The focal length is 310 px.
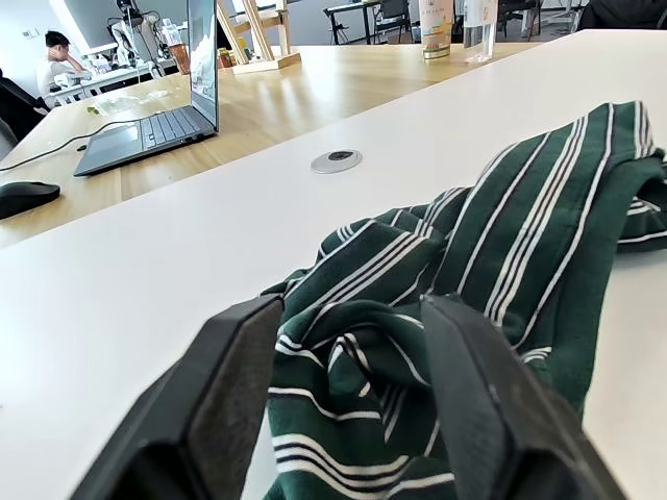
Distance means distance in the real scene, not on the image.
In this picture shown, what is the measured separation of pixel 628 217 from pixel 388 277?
0.150m

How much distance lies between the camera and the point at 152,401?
0.057m

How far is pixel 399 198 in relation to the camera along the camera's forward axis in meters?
0.290

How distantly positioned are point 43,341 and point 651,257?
0.403 m

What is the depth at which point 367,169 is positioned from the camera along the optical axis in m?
0.343

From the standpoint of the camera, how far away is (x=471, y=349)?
6.6 cm

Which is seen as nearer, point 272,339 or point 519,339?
point 272,339

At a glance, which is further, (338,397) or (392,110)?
(392,110)

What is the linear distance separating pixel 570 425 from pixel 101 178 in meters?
0.626

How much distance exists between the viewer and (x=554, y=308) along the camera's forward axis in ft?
0.447

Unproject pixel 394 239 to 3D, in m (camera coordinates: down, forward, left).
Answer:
(-0.017, 0.165, -0.028)

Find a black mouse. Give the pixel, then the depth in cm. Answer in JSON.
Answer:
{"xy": [25, 195], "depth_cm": 45.2}

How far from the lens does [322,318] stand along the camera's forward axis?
136 millimetres

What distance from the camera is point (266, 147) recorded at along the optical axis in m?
0.466

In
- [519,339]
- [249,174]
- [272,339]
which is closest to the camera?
[272,339]

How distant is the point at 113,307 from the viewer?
9.55 inches

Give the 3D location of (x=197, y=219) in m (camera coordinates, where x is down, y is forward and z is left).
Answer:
(-0.055, 0.325, 0.148)

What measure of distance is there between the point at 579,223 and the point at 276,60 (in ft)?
3.422

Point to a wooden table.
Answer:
[313, 95]
